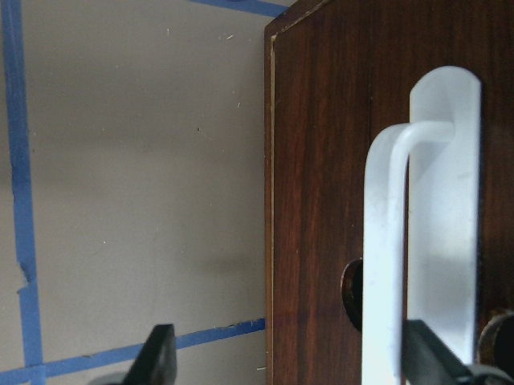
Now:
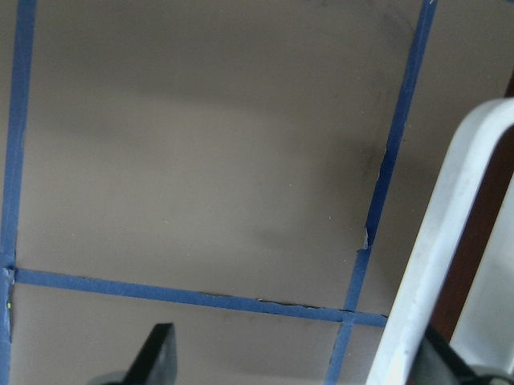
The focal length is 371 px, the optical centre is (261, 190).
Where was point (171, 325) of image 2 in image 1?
on the gripper
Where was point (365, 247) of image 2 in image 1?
[28, 284]
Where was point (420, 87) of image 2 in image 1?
[33, 88]
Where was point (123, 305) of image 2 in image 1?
out of view
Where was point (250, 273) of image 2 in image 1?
out of view
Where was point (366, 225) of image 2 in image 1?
[19, 259]
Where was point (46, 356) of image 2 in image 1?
out of view
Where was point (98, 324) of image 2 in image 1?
out of view
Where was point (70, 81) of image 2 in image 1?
out of view
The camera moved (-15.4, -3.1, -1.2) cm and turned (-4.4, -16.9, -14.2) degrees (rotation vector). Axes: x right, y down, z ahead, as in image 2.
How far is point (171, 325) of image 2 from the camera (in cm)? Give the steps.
In image 1: it moves with the camera, so can't triangulate
Estimated depth ≈ 14.2 cm
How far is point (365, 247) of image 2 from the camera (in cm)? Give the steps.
In image 1: (28, 284)
Lens distortion: small
Without the rotation = (28, 284) rotated by (4.4, 16.9, 14.2) degrees = (151, 205)
Shift in x = 151 − 365 = -214 px
Pixels from centre = 151 − 261 = -110 px
Depth = (focal length × move right − pixels from centre × move ahead) ÷ shift = (371 × (-15.4) − (-110) × (-1.2)) ÷ (-214) = (-5713.4 − 132) ÷ (-214) = -5845.4 ÷ (-214) = 27.3 cm
